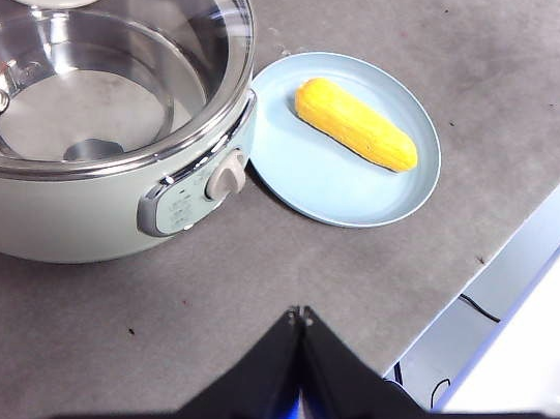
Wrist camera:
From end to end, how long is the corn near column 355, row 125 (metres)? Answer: 0.137 metres
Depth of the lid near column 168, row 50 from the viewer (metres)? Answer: 0.396 metres
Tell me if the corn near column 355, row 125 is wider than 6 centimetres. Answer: No
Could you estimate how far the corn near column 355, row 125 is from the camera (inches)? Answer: 17.4 inches
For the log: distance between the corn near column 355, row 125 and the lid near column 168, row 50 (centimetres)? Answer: 17.8 centimetres
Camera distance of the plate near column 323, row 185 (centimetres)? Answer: 43.5 centimetres
